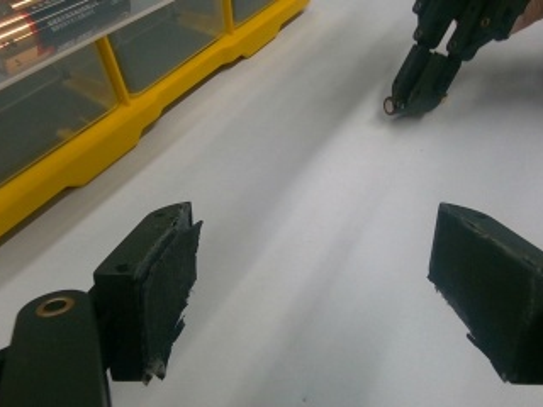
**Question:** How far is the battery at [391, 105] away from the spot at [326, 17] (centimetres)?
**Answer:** My estimate is 18.2cm.

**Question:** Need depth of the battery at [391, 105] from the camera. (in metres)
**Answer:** 0.277m from the camera.

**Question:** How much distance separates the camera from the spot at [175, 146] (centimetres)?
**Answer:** 27.1cm or so.

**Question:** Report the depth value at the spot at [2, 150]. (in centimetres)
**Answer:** 20.3cm.

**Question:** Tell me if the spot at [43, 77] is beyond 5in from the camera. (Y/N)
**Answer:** Y

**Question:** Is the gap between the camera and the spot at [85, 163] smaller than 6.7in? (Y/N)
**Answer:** N

